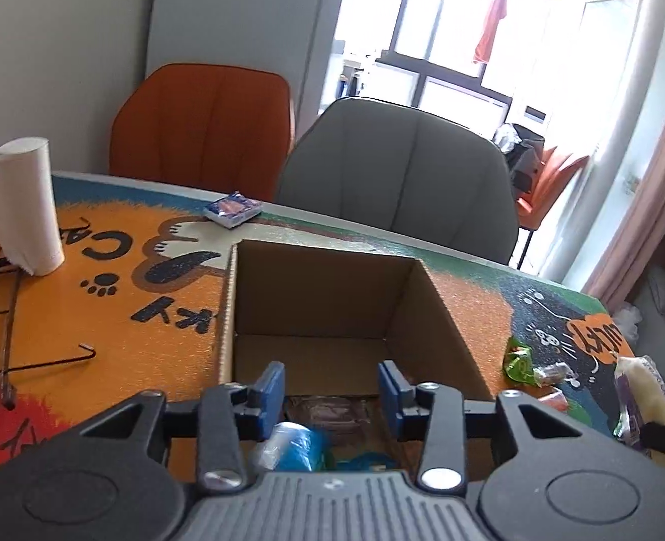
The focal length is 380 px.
**What's the z-distance of the spot at 336,206 from the camera (mm)?**
713 millimeters.

**Could you estimate how far the spot at 141,183 is from the camera (mm)?**
547 millimeters.

**How far back from the spot at 213,463 is the spot at 62,43 along the optical axis (mm)?**
486 millimeters.

**What is the Euclidean distance between the spot at 213,463 and the spot at 139,316 (mm)?**
308 millimeters.

**Compare the depth of the spot at 204,260 and the spot at 139,316. Which is farther?**
The spot at 204,260.

